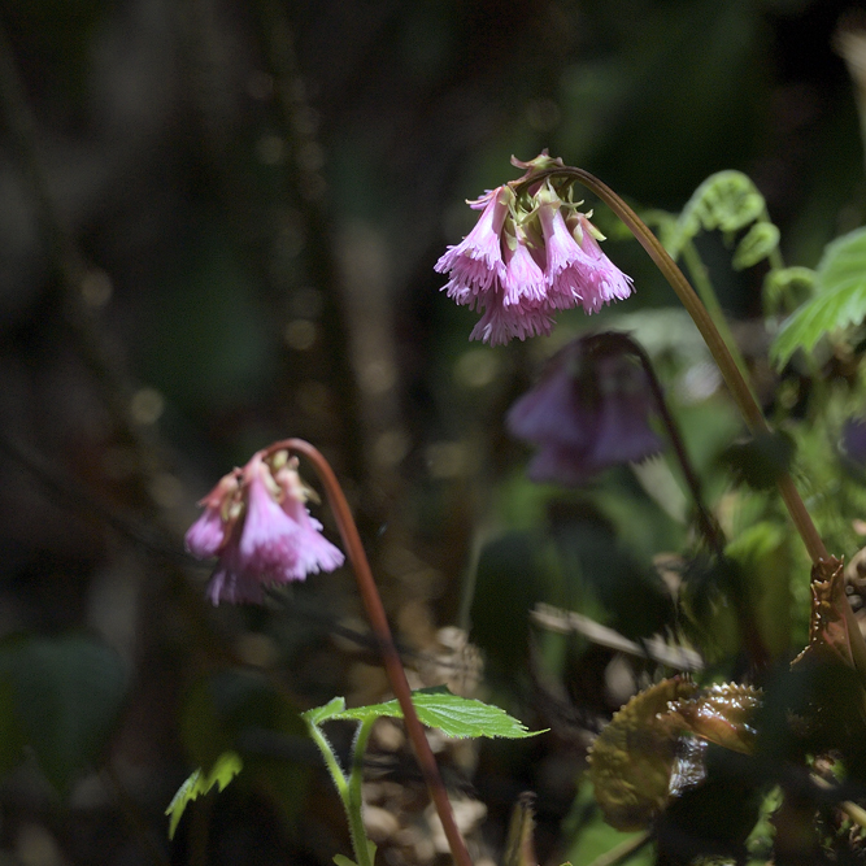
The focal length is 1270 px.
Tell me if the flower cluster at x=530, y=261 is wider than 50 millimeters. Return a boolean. False
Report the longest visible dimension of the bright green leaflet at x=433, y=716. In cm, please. 4.0 centimeters.
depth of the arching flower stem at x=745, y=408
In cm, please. 23.1 centimeters.
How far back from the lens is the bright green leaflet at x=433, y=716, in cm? 22.0 centimeters.
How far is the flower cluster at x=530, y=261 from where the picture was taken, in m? 0.224 meters.
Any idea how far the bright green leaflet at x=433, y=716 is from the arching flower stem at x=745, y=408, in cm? 7.9 centimeters.
